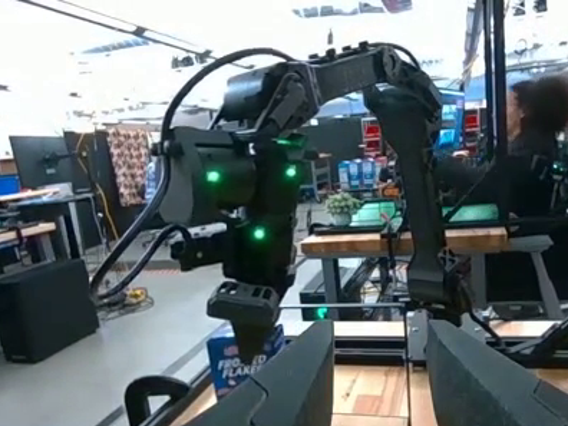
How far would my fingertips travel in a straight line to get to the blue cereal box @ <231, 370>? Roughly is fine. Reply in plain English.
Answer: It's 42 cm.
